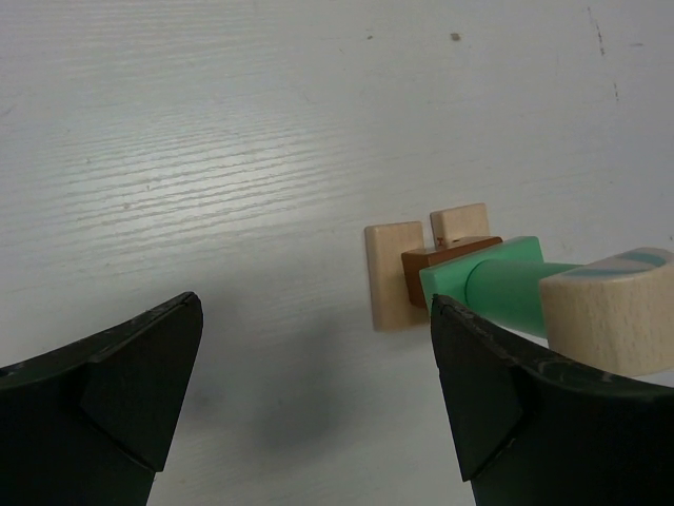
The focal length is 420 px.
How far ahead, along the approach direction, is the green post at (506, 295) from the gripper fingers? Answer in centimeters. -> 1.1
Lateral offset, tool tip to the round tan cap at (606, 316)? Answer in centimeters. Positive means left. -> -8.4
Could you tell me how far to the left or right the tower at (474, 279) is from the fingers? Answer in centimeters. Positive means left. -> -7.0
